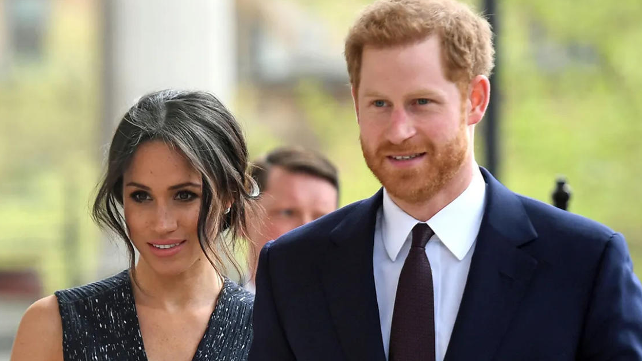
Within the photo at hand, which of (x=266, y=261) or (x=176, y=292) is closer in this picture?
(x=266, y=261)

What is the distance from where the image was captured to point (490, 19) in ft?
43.0

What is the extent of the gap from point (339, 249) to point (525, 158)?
2610cm

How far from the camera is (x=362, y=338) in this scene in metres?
6.11

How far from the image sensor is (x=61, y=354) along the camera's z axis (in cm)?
770

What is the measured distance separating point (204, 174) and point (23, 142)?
2043 inches

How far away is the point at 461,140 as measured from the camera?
5949mm

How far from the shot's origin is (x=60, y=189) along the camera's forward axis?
187ft

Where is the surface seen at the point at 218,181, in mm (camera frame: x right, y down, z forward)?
(-350, 4, 7664)

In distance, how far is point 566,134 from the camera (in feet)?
105

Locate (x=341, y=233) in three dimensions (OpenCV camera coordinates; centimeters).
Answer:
(6, 15, 649)

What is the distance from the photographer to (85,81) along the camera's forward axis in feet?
197

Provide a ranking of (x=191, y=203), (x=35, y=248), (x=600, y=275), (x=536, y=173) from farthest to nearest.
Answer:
1. (x=35, y=248)
2. (x=536, y=173)
3. (x=191, y=203)
4. (x=600, y=275)

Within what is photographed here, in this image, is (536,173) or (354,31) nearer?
(354,31)

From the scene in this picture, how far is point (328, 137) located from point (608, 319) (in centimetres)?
4225

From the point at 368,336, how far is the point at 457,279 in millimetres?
304

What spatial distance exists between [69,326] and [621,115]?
24.7 metres

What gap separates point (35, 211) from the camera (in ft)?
187

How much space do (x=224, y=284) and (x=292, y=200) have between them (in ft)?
6.80

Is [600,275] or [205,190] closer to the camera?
[600,275]

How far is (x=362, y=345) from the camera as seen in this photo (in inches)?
240

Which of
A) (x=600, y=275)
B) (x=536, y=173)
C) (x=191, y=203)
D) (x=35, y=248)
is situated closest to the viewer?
(x=600, y=275)

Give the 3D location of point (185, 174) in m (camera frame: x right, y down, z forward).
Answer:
(-0.45, -0.02, 7.52)
